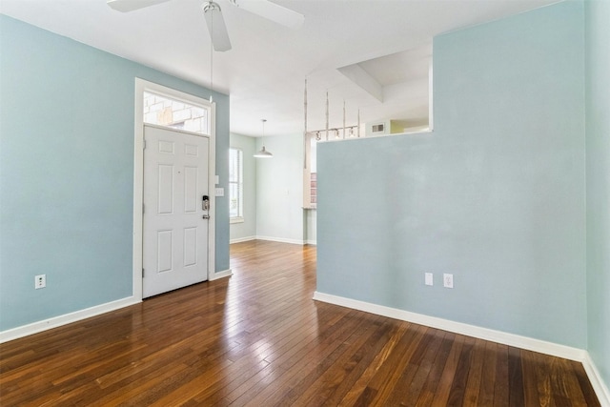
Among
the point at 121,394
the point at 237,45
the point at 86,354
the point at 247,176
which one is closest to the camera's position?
the point at 121,394

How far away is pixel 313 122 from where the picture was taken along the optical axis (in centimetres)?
612

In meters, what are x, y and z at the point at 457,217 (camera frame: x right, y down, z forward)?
(1.36, 0.13, 2.61)

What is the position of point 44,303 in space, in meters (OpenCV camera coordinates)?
(-2.34, 0.90, 2.63)

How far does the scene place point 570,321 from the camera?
2.19 metres

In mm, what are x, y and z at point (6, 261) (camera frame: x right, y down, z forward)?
(-2474, 481, 2430)

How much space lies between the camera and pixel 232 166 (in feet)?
23.9

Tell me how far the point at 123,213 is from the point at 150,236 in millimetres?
402

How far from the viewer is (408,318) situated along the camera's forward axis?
2834 mm

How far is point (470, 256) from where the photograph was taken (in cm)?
255

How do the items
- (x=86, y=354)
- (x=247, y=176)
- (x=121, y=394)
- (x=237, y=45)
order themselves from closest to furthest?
(x=121, y=394) → (x=86, y=354) → (x=237, y=45) → (x=247, y=176)

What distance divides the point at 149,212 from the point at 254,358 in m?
2.17

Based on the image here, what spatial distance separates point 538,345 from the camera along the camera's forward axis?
227 cm

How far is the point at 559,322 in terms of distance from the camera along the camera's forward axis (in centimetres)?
222

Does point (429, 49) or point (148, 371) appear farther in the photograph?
point (429, 49)

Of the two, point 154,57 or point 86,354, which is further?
point 154,57

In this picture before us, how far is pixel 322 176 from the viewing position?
11.1ft

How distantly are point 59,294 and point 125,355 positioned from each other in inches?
43.1

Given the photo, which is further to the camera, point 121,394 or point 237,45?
point 237,45

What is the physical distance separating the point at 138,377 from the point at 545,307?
2999 mm

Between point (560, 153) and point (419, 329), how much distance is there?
71.5 inches

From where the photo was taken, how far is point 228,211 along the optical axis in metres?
4.44

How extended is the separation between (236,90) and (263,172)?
3709 millimetres
